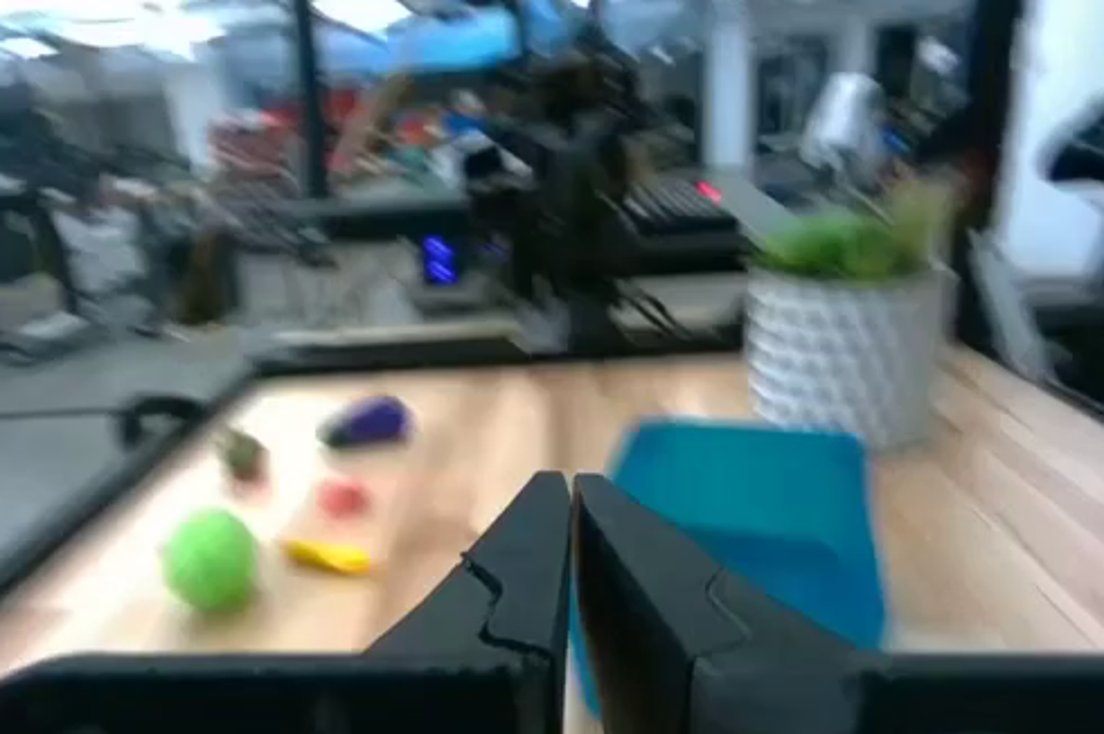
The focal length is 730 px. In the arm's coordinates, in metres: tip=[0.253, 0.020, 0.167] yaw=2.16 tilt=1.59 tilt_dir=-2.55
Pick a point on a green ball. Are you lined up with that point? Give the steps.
Green ball: at (208, 559)
Spot straight below the gripper: below the image
Gap right in the image ≈ -0.186 m
Gap up in the image ≈ 0.244 m
Image right, in the arm's axes = (cos(yaw), sin(yaw)) = (cos(2.16), sin(2.16)) = (-0.556, 0.831)
Image up, in the arm's axes = (-sin(yaw), cos(yaw)) = (-0.831, -0.556)
Move = gap right × image right + gap up × image up = -0.186 × (-0.556, 0.831) + 0.244 × (-0.831, -0.556) = (-0.099, -0.290) m
Target = tip + move = (0.253, 0.020) + (-0.099, -0.290) = (0.154, -0.270) m
Distance to move = √((-0.099)² + (-0.290)²) = 0.306 m
Lined up (within 0.02 m)? 0.306 ≥ 0.02, so no
